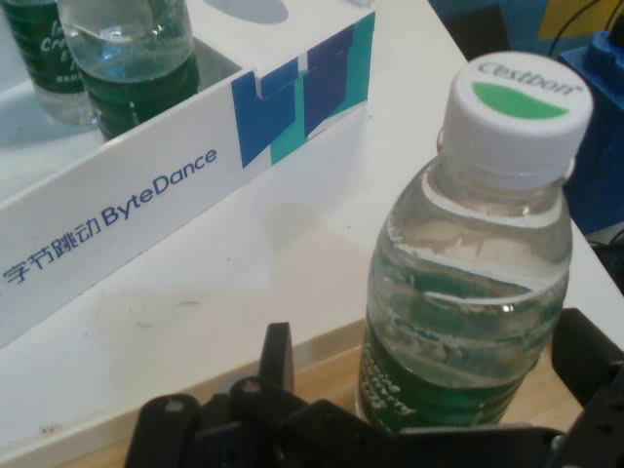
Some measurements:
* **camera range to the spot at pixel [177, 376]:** 11 inches
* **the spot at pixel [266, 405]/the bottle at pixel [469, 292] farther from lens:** the bottle at pixel [469, 292]
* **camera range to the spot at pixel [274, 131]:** 15 inches
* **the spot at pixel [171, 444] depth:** 4 inches
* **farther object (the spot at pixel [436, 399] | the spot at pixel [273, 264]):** the spot at pixel [273, 264]
